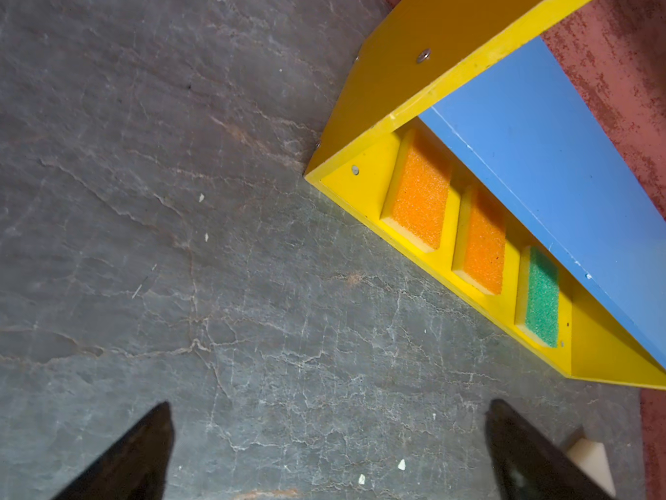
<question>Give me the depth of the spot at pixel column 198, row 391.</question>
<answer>23.4 cm</answer>
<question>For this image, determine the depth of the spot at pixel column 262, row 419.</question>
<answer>25.6 cm</answer>
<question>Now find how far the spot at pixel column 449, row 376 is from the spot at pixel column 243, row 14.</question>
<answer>41.1 cm</answer>
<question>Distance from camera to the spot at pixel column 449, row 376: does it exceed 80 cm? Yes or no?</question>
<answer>No</answer>
